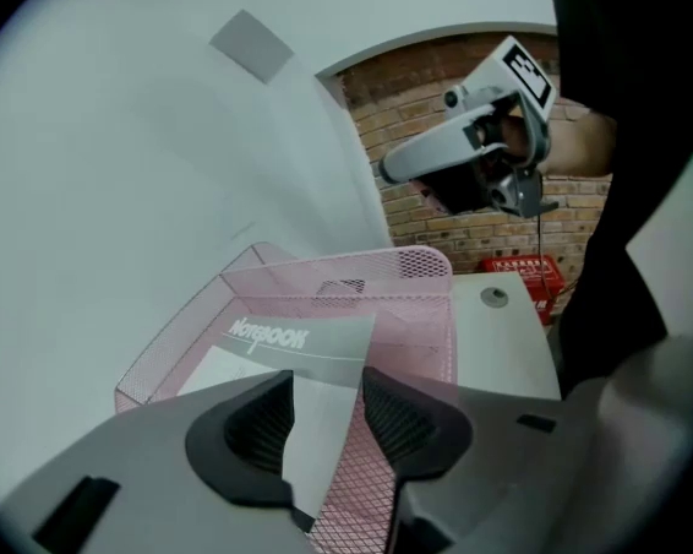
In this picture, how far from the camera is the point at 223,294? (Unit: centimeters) Roughly 26.2 cm.
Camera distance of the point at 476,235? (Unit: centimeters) The point at 476,235 sits about 71.0 cm away.
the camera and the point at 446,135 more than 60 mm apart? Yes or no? Yes
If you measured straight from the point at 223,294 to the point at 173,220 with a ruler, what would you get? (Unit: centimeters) Straight line: 16.2 cm.
